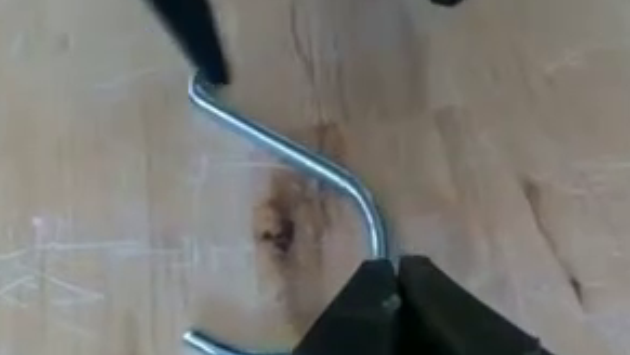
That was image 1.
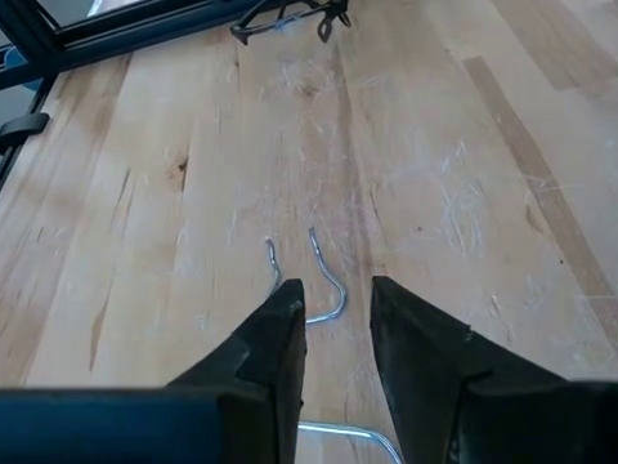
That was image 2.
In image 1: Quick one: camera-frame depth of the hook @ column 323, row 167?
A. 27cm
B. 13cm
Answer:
B
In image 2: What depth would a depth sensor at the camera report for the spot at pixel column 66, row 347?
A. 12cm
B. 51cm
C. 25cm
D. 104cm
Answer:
C
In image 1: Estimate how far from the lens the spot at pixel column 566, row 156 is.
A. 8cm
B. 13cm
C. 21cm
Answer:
B
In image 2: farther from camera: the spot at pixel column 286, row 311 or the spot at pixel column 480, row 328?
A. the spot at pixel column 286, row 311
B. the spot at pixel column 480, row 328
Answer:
B
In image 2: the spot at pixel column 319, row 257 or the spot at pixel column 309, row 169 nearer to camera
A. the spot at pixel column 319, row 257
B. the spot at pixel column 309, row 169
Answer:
A
